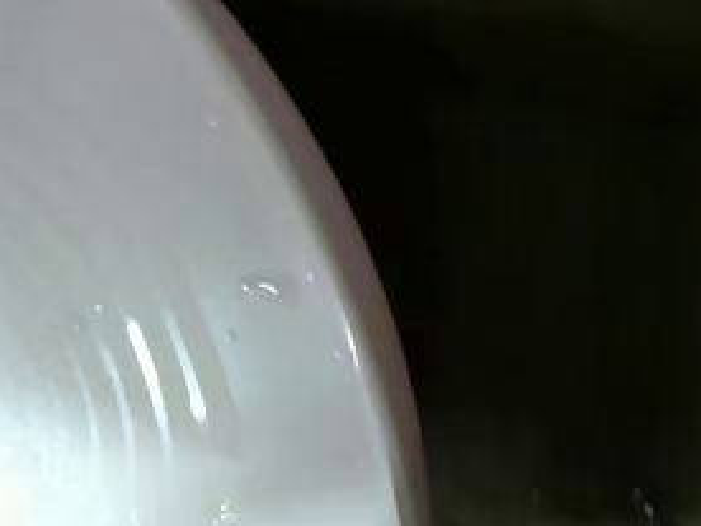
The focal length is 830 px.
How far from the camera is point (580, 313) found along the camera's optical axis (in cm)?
10.2

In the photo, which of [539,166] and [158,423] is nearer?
[539,166]

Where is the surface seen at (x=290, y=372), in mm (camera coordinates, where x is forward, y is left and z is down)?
(109, 8, 14)

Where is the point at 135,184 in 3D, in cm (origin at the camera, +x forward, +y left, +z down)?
(11.2, 2.8, -1.0)

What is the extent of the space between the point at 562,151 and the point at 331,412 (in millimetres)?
44

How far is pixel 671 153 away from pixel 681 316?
0.019 m

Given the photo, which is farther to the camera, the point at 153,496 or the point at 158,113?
the point at 153,496

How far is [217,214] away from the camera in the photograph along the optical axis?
0.107 metres

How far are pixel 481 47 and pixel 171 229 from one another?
4.7 cm

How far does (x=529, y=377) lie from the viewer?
0.348ft

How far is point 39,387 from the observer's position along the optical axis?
13.2 centimetres

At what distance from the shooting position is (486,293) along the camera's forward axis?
107mm

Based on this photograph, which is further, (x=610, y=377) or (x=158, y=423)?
(x=158, y=423)

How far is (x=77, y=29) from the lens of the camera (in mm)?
107

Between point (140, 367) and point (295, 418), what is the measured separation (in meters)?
0.026

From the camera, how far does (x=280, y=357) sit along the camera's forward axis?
0.109 meters

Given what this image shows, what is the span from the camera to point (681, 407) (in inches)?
3.85

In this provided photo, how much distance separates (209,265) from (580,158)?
0.162 feet

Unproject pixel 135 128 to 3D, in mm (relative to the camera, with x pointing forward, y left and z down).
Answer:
(109, 28, -17)

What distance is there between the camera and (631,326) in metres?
0.099
